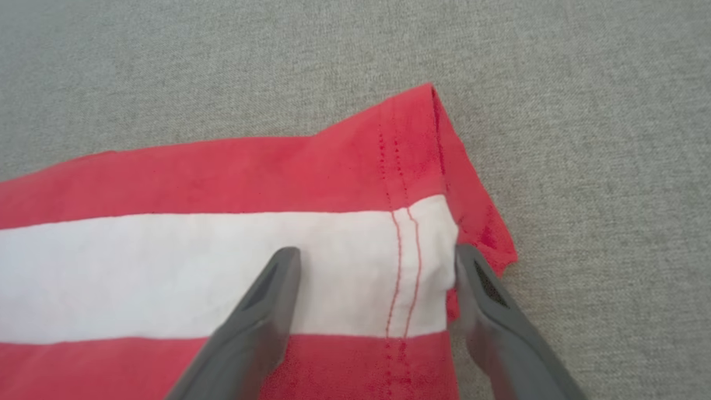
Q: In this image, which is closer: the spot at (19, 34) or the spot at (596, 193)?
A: spot at (596, 193)
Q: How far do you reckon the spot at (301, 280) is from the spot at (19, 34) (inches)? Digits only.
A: 12.6
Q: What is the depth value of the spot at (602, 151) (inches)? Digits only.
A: 5.1
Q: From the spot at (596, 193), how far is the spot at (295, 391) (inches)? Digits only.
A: 4.5
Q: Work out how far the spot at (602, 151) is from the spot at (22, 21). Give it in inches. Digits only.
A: 15.2
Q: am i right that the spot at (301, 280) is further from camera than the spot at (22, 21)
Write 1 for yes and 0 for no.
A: 0
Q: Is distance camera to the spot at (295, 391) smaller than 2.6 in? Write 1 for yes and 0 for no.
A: 0
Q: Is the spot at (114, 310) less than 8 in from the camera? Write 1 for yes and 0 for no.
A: 1
